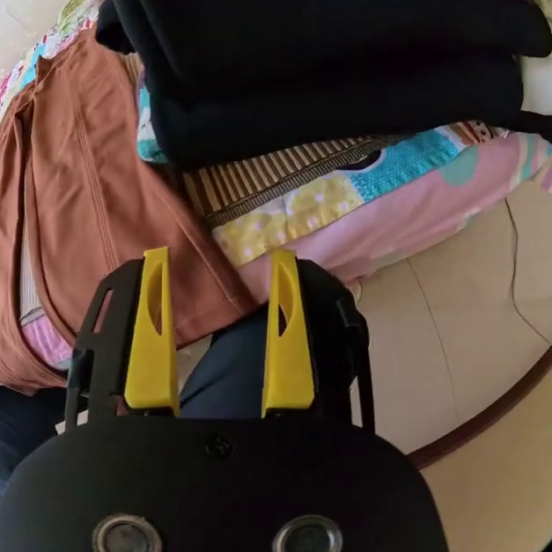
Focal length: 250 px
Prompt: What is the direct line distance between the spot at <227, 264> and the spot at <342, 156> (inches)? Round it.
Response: Roughly 5 inches in a straight line.

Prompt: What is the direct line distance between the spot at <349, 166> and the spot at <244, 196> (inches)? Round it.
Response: Roughly 3 inches in a straight line.

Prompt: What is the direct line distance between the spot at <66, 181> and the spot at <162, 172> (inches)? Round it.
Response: Roughly 6 inches in a straight line.

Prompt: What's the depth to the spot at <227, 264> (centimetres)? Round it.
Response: Close to 18 centimetres.

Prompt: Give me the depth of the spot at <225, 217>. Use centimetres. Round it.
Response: That's 19 centimetres.

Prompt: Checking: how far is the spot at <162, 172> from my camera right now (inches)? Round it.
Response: Somewhere near 8 inches.

